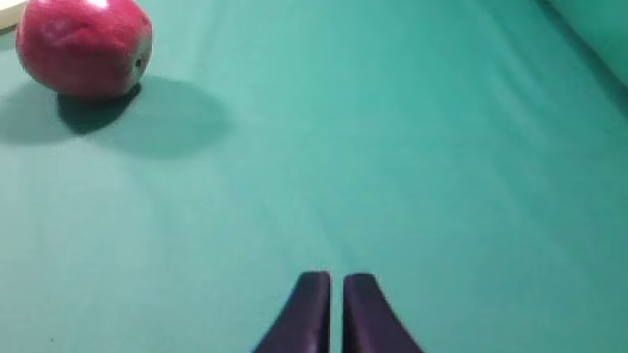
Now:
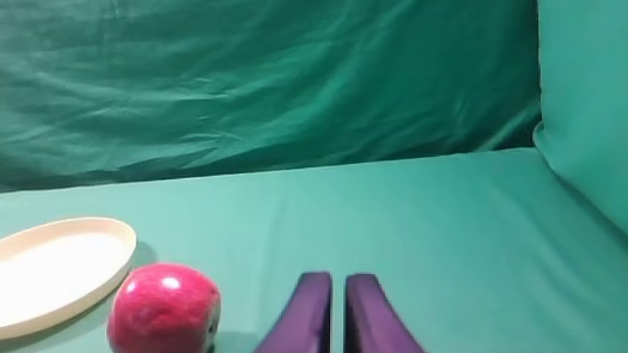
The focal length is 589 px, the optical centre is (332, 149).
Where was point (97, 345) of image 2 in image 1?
[8, 66]
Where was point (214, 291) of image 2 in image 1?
[146, 21]
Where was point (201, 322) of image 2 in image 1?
[128, 49]
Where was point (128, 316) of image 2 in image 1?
[40, 23]
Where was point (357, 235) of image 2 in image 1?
[313, 12]
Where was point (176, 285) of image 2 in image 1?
[101, 2]
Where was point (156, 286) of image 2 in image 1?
out of view
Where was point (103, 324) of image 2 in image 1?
[15, 48]
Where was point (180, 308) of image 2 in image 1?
[103, 26]
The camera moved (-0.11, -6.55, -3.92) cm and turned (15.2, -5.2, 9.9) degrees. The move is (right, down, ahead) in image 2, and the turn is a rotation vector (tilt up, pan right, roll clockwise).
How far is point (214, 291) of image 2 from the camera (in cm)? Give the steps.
In image 1: (146, 21)
Lens distortion: small
Without the rotation = (146, 21) rotated by (-15.2, 5.2, -9.9) degrees = (200, 208)
Shift in y = 208 - 291 = -83 px
Pixels from centre = 208 - 149 = 59 px
Depth = (focal length * move down - pixels from centre * move ahead) / shift = (589 * (-6.55) - 59 * (-3.92)) / (-83) = (-3857.95 - (-231.28)) / (-83) = -3626.67 / (-83) = 43.7 cm
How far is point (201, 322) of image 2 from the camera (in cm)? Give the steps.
In image 1: (128, 49)
Lens distortion: small
Without the rotation = (128, 49) rotated by (-15.2, 5.2, -9.9) degrees = (186, 237)
Shift in y = 237 - 322 = -85 px
Pixels from centre = 237 - 149 = 88 px
Depth = (focal length * move down - pixels from centre * move ahead) / shift = (589 * (-6.55) - 88 * (-3.92)) / (-85) = (-3857.95 - (-344.96)) / (-85) = -3512.99 / (-85) = 41.3 cm
